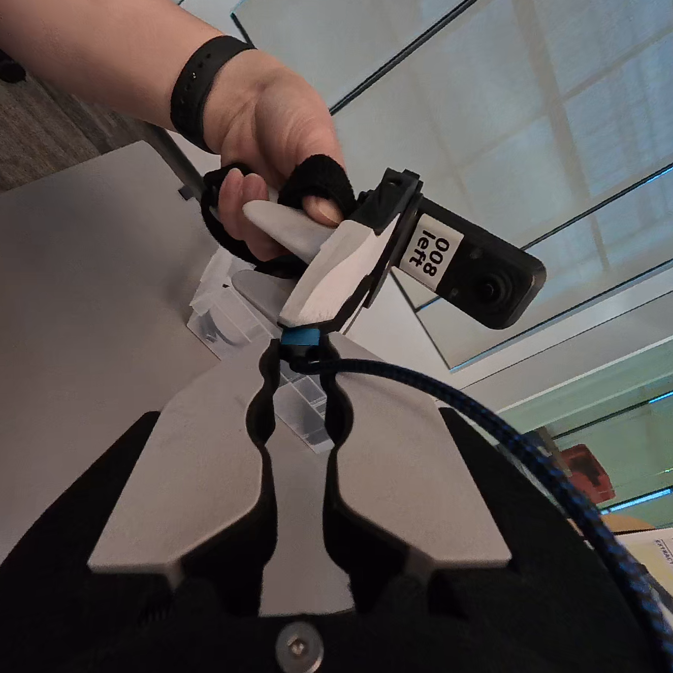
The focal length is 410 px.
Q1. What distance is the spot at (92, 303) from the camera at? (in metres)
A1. Close to 0.347m.

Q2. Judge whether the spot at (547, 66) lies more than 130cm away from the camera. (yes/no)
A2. yes

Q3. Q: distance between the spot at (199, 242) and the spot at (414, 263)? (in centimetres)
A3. Roughly 42.6cm in a straight line.

